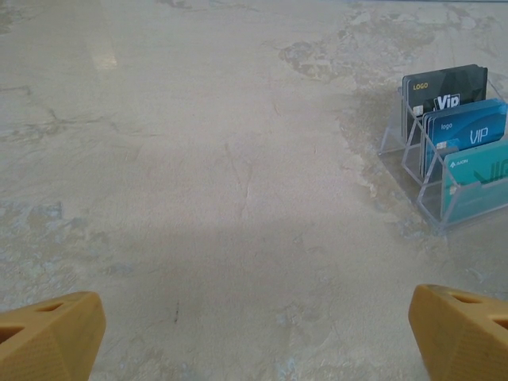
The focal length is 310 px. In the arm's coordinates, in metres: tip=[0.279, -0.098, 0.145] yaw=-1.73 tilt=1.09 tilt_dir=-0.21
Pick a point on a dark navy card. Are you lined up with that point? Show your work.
Dark navy card: pixel (444, 91)
Spot straight below the gripper: (232, 359)
Offset right in the image: about 0.176 m
Offset up in the image: about 0.204 m
Image right, in the arm's axes = (cos(yaw), sin(yaw)) = (cos(-1.73), sin(-1.73)) = (-0.159, -0.987)
Image up, in the arm's axes = (-sin(yaw), cos(yaw)) = (0.987, -0.159)
Move = offset right * image right + offset up * image up = 0.176 * (-0.159, -0.987) + 0.204 * (0.987, -0.159) = (0.173, -0.206) m
Target = tip + move = (0.279, -0.098) + (0.173, -0.206) = (0.452, -0.304) m
Distance to move = sqrt(0.173^2 + (-0.206)^2) = 0.269 m
Lined up (within 0.02 m)? 0.269 >= 0.02, so no
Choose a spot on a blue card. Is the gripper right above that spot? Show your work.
Blue card: pixel (467, 127)
Spot straight below the gripper: (232, 359)
Offset right in the image: about 0.193 m
Offset up in the image: about 0.174 m
Image right, in the arm's axes = (cos(yaw), sin(yaw)) = (cos(-1.73), sin(-1.73)) = (-0.159, -0.987)
Image up, in the arm's axes = (-sin(yaw), cos(yaw)) = (0.987, -0.159)
Move = offset right * image right + offset up * image up = 0.193 * (-0.159, -0.987) + 0.174 * (0.987, -0.159) = (0.141, -0.218) m
Target = tip + move = (0.279, -0.098) + (0.141, -0.218) = (0.420, -0.316) m
Distance to move = sqrt(0.141^2 + (-0.218)^2) = 0.260 m
Lined up (within 0.02 m)? 0.260 >= 0.02, so no
